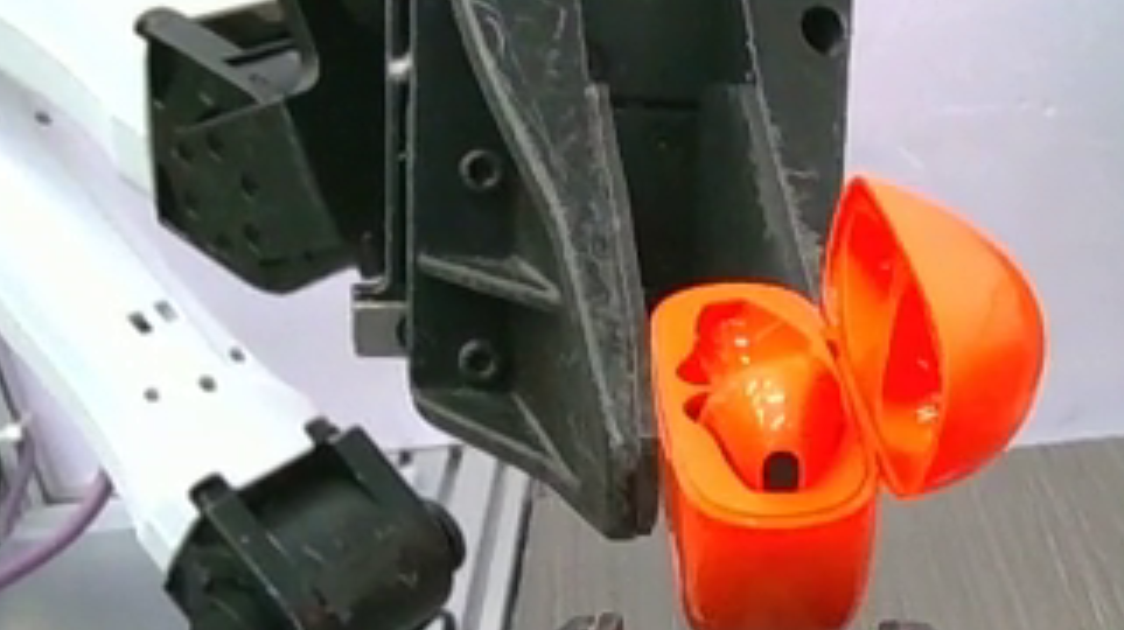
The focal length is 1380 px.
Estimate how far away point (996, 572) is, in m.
0.648
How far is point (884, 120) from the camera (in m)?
0.734
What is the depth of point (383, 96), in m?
0.323
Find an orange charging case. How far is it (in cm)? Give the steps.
Position in the image: (796, 404)
Opposite edges: (674, 555), (966, 224)
Size in pixels = √((966 − 674)² + (555 − 224)²) = 441 px
True size ≈ 4.6 cm
Depth = focal length × true size ÷ size in pixels = 1380 × 4.6 ÷ 441 = 14.4 cm
